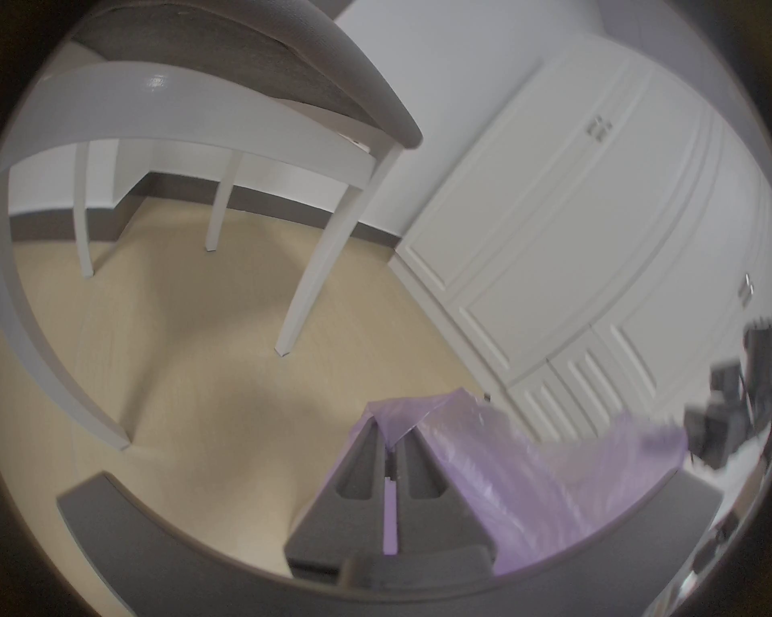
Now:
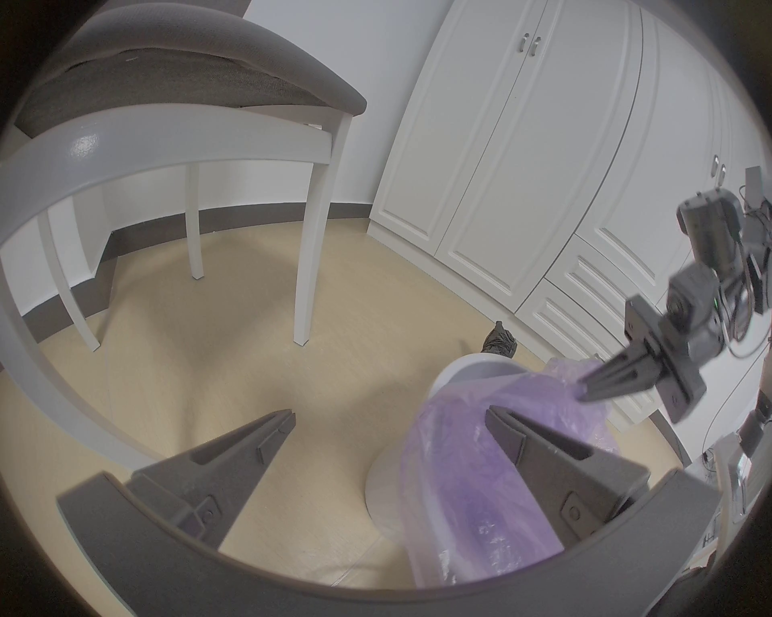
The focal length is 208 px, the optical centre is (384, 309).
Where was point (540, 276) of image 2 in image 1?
[543, 358]
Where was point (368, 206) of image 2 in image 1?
[397, 239]
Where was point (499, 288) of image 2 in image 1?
[498, 358]
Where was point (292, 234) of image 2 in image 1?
[315, 240]
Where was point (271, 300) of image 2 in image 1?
[269, 298]
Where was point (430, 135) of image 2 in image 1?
[476, 190]
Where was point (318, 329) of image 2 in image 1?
[304, 344]
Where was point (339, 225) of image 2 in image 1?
[363, 247]
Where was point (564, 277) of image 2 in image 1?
[566, 366]
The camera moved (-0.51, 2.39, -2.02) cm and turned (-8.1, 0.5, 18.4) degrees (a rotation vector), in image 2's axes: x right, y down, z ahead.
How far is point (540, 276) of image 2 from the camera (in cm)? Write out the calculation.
Match in image 1: (543, 358)
Lens distortion: too large to triangulate
Depth ≈ 61.6 cm
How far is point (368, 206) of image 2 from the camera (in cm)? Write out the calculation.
Match in image 1: (397, 239)
Lens distortion: small
With the camera's turn undone = (397, 239) rotated by (8.1, -0.5, -18.4) degrees = (367, 205)
Shift in x = 367 − 368 = -1 px, too small to triangulate
Depth ≈ 122.5 cm
